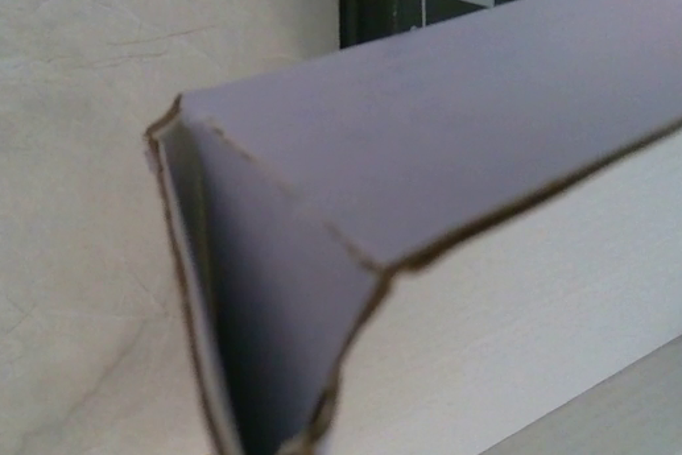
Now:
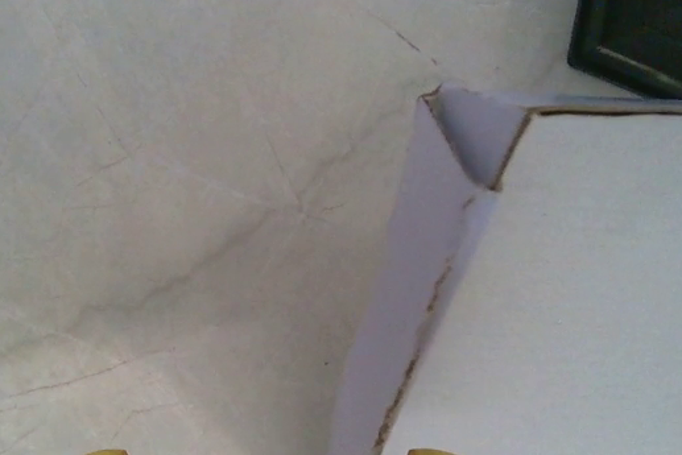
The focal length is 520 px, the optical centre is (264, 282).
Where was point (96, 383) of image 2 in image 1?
out of view
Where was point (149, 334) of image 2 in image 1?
[78, 439]
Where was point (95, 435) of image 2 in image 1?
out of view
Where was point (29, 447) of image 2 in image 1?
out of view
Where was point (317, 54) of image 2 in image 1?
[151, 195]
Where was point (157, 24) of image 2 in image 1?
[22, 208]
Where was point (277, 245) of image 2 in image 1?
[157, 346]
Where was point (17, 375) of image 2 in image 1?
out of view
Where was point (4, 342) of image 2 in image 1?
out of view
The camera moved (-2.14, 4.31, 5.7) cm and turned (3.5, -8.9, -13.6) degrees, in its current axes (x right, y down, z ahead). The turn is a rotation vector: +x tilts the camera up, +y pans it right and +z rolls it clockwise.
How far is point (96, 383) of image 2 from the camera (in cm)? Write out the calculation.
Same point in image 1: out of view, so can't triangulate
Depth by eye: about 14.6 cm
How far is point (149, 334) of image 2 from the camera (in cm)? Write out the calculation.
Same point in image 1: (78, 439)
Lens distortion: small
Corrected for the turn = (78, 439) rotated by (-3.5, 8.9, 13.6) degrees = (128, 428)
Parallax in y = 428 - 334 = 94 px
Pixels from centre = 428 - 282 = 146 px
Depth = (focal length * move down - pixels from centre * move ahead) / parallax = (520 * 4.31 - 146 * 5.7) / 94 = (2241.2 - 832.2) / 94 = 1409 / 94 = 15.0 cm
